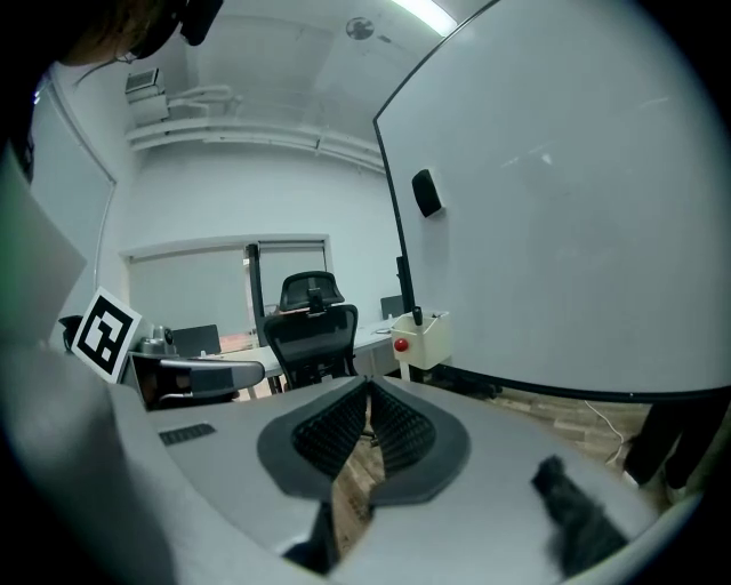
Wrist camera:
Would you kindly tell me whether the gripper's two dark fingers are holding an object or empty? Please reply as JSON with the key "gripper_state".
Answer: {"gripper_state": "empty"}
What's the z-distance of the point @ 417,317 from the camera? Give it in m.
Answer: 0.31
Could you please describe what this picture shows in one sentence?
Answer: A fisheye view from a gripper looks across a white-walled office with a black mesh-backed chair, desks, a large whiteboard on the right, and a black-and-white square marker tag on the left.
